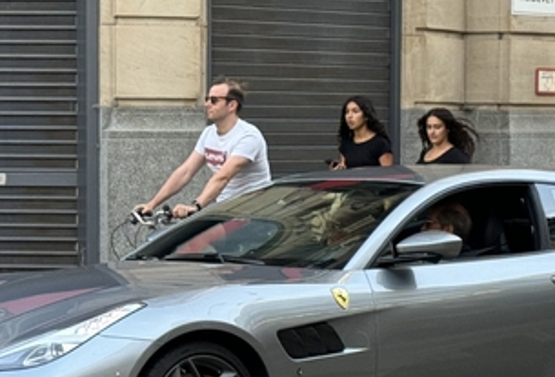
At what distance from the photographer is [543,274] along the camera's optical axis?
29.5ft

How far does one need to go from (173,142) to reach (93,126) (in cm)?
63

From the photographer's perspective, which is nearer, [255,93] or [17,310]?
[17,310]

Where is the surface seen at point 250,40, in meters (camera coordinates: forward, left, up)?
(16.22, 0.22, 1.20)

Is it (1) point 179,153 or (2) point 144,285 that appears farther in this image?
(1) point 179,153

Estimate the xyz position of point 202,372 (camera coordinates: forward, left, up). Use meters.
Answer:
(7.81, 0.29, -0.72)

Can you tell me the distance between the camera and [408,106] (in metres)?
17.3

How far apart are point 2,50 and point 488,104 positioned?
476 cm

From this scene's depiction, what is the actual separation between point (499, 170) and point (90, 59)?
21.0ft

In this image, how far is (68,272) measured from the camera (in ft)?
28.5

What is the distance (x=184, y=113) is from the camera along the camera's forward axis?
1524cm

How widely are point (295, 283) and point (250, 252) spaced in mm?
611

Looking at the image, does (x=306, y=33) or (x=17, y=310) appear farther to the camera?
(x=306, y=33)

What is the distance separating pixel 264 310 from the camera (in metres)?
7.98

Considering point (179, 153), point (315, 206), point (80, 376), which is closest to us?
point (80, 376)

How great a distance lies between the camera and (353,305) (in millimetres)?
8252

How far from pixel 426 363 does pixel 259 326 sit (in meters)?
0.93

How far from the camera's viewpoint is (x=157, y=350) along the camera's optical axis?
25.0ft

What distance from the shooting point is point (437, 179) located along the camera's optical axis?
905cm

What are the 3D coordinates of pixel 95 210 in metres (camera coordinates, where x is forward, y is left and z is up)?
(15.21, 1.39, -0.17)

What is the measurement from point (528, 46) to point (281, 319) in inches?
407

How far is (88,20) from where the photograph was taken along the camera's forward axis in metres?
15.2

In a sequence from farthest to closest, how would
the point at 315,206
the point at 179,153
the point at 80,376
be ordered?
the point at 179,153, the point at 315,206, the point at 80,376
